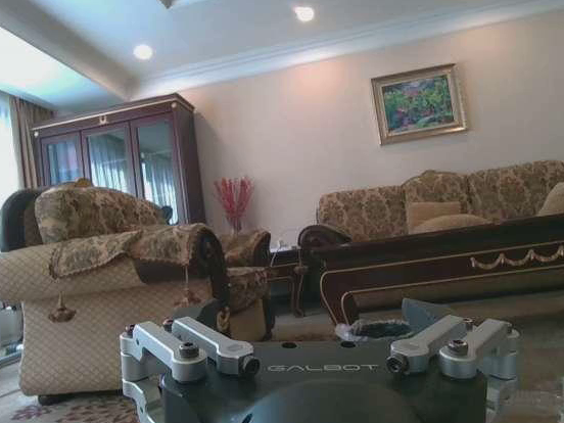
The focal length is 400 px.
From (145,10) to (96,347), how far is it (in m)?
2.622

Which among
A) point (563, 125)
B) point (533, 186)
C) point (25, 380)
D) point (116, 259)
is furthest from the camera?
point (563, 125)

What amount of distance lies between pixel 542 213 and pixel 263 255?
6.751ft

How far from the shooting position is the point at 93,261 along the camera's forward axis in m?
1.520

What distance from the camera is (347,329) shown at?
3.837ft

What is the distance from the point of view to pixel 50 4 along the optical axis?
2946 millimetres

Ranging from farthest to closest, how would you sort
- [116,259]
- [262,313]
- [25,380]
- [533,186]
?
[533,186]
[262,313]
[25,380]
[116,259]

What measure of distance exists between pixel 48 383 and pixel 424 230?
7.683ft

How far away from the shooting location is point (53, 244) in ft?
5.437

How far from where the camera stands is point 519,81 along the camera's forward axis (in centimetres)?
357.6

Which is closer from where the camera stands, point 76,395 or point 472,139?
point 76,395

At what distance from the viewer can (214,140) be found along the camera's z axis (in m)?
4.063

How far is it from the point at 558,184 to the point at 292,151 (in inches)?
87.21

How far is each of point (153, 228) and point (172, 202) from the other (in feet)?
7.216

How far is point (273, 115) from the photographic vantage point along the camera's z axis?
397.5 cm

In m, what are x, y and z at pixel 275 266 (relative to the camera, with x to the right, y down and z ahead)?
(-0.049, 0.411, 3.030)

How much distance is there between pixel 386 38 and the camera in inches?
150.38

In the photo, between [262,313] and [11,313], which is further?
[11,313]

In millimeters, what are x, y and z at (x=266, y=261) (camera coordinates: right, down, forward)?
(-97, 307, 2502)

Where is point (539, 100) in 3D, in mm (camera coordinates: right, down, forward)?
(2292, -985, 3530)

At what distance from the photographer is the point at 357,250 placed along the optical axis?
162.2 cm

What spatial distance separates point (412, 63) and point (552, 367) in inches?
122.09

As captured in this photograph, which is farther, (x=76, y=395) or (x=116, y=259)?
(x=76, y=395)
